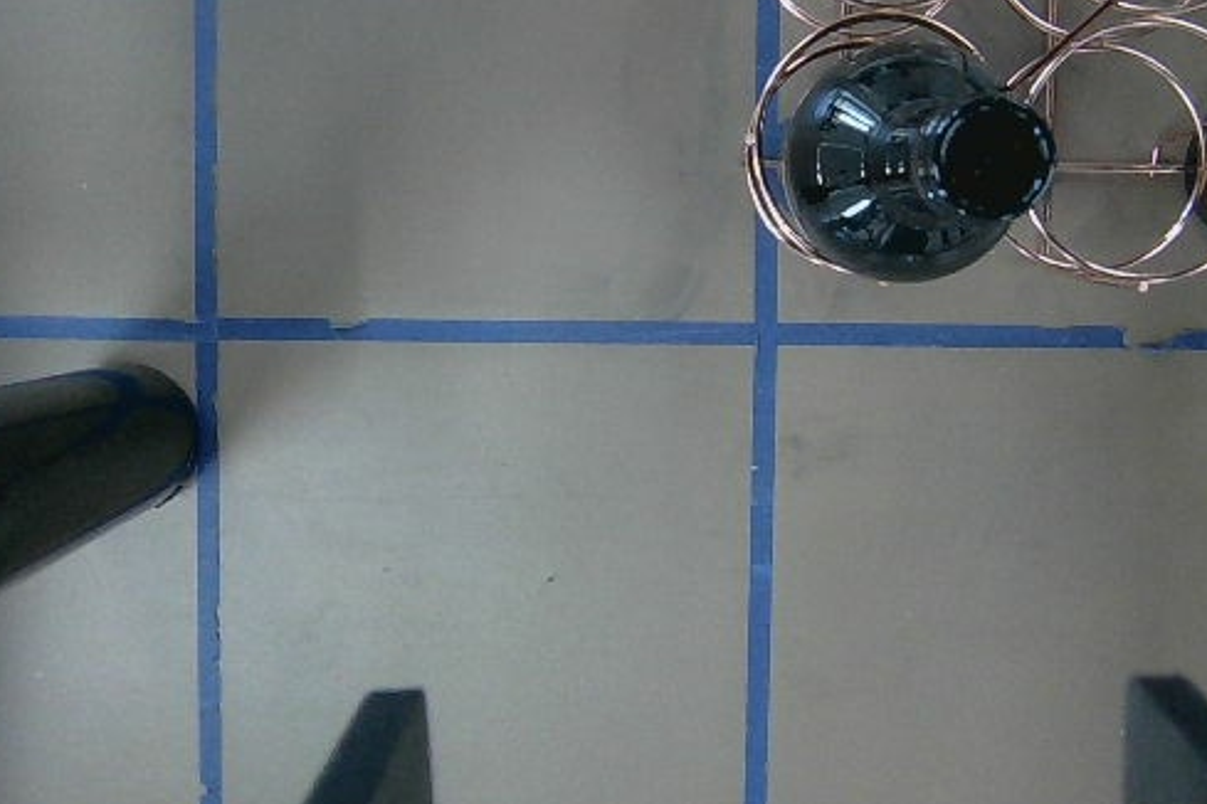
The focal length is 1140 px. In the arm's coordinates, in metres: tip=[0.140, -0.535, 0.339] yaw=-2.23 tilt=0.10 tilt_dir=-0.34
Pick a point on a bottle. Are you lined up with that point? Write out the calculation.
Bottle: pixel (912, 164)
Spot straight below the gripper: (740, 425)
Error right in the picture ~ 0.037 m
Error up in the picture ~ 0.087 m
Picture right, in the arm's axes = (cos(yaw), sin(yaw)) = (cos(-2.23), sin(-2.23)) = (-0.612, -0.790)
Picture up, in the arm's axes = (-sin(yaw), cos(yaw)) = (0.790, -0.612)
Move = error right * picture right + error up * picture up = 0.037 * (-0.612, -0.790) + 0.087 * (0.790, -0.612) = (0.046, -0.082) m
Goal = tip + move = (0.140, -0.535) + (0.046, -0.082) = (0.186, -0.617) m
Distance to move = sqrt(0.046**2 + (-0.082)**2) = 0.094 m
Lined up (within 0.02 m)? 0.094 >= 0.02, so no
